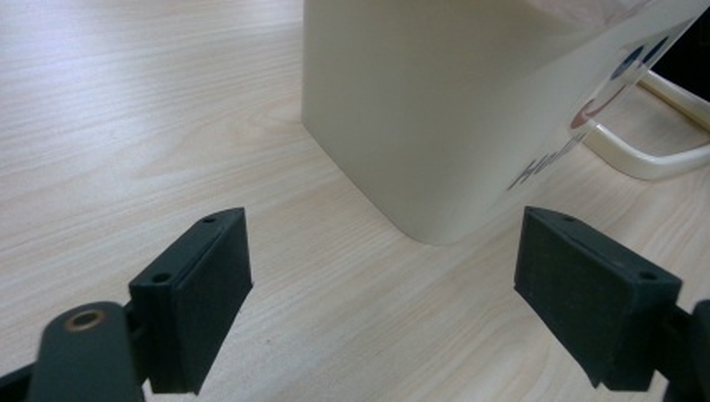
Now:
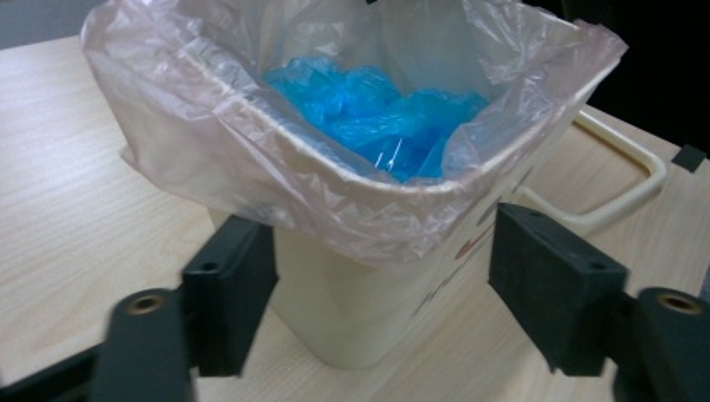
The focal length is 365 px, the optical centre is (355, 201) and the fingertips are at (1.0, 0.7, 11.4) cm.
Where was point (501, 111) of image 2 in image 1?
out of view
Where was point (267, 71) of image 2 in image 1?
out of view
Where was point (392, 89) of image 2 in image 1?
out of view
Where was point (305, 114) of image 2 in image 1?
out of view
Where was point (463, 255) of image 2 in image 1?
[575, 127]
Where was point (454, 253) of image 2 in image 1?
[572, 116]
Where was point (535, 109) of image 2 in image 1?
out of view
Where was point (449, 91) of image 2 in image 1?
out of view
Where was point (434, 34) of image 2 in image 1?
out of view
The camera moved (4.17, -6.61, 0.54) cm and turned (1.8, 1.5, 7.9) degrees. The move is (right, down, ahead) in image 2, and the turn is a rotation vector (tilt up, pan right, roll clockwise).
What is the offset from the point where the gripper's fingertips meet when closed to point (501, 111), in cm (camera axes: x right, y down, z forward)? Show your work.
Same point in image 1: out of view, so can't triangulate
Depth by eye ≈ 11.0 cm
Right of the camera = (x - centre x) * depth / focal length = (501 - 355) * 11.0 / 365 = 4.4 cm
Down from the camera = (y - centre y) * depth / focal length = (111 - 201) * 11.0 / 365 = -2.7 cm
Offset = (right, down, depth) - fingertips = (4.4, -2.7, 11.0) - (1.0, 0.7, 11.4) = (3.4, -3.4, -0.4) cm
Between the fingers? no
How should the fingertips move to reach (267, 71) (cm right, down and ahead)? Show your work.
Same point in image 1: out of view, so can't triangulate
Depth by eye ≈ 19.6 cm
Right of the camera = (x - centre x) * depth / focal length = (267 - 355) * 19.6 / 365 = -4.7 cm
Down from the camera = (y - centre y) * depth / focal length = (71 - 201) * 19.6 / 365 = -7.0 cm
Offset = (right, down, depth) - fingertips = (-4.7, -7.0, 19.6) - (1.0, 0.7, 11.4) = (-5.7, -7.7, 8.2) cm
Between the fingers? no
